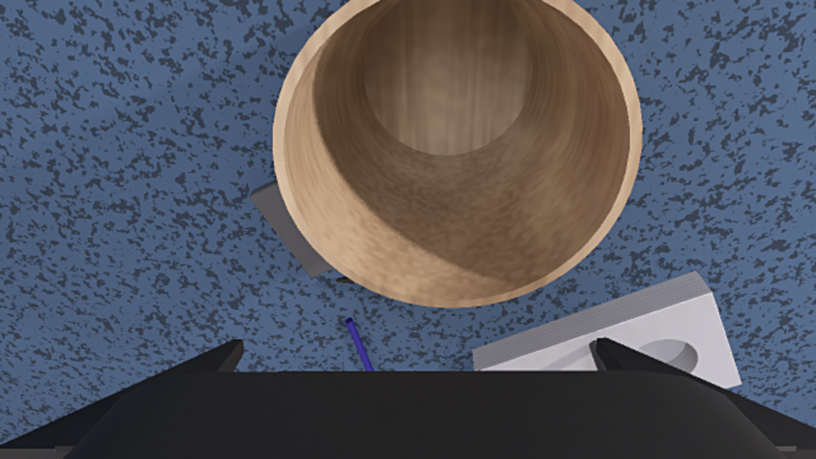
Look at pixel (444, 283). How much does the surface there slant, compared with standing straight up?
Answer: 1°
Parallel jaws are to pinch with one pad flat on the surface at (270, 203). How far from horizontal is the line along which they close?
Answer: 90°
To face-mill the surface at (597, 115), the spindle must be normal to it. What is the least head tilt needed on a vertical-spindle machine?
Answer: 87°
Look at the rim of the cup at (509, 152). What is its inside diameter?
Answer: 84mm
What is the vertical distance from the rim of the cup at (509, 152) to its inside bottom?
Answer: 86mm
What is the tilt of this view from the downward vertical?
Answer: 33°
